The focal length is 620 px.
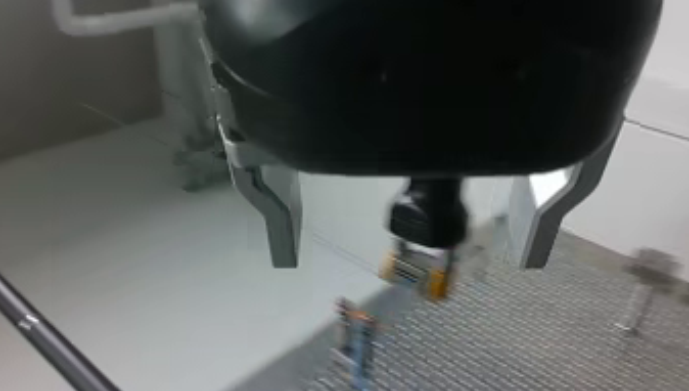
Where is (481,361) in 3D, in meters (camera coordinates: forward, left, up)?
(0.656, -0.146, -0.177)

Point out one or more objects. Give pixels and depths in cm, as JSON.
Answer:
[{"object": "post clip", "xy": [354, 318], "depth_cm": 46.7}]

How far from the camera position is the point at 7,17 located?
2310 mm

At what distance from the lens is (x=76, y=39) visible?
99.96 inches

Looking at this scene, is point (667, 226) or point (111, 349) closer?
point (667, 226)

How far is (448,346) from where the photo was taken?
0.675 meters

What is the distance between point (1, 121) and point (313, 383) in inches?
89.41

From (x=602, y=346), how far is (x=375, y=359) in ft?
0.848

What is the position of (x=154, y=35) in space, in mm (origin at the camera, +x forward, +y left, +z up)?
(2790, 836, 701)

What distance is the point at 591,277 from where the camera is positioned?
0.803 meters

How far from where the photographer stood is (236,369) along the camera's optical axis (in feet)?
5.152

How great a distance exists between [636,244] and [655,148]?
0.163 meters

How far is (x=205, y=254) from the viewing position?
1989 mm

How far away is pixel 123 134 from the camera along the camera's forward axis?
2782 millimetres

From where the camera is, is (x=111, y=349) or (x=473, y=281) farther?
(x=111, y=349)

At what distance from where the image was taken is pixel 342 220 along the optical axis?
196.0cm

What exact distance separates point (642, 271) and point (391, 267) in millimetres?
437

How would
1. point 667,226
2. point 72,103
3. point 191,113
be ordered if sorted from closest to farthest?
point 667,226 < point 191,113 < point 72,103
